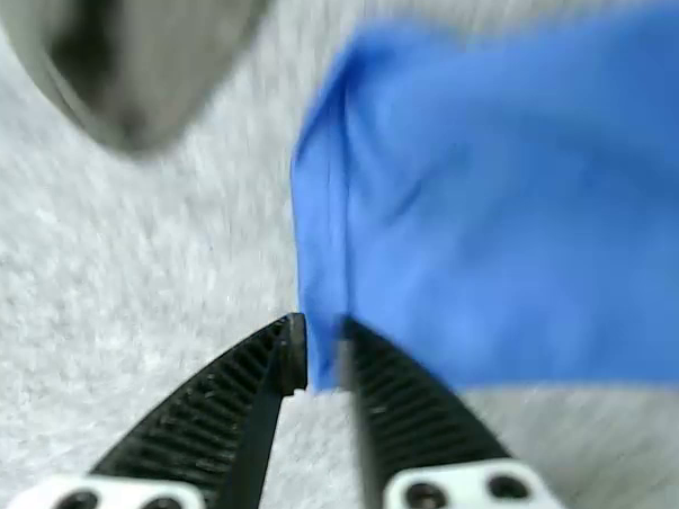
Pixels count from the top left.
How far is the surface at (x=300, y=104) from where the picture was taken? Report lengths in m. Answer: I'd estimate 0.174 metres.
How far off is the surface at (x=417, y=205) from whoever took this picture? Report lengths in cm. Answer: The surface at (x=417, y=205) sits about 17.3 centimetres away.
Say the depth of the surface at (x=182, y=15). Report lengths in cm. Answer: The camera is 16.5 centimetres from the surface at (x=182, y=15).
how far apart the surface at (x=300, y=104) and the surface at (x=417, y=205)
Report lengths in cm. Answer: About 5.3 centimetres apart.
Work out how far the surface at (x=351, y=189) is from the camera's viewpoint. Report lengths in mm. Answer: The surface at (x=351, y=189) sits about 172 millimetres away.
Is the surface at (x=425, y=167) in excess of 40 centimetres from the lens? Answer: no
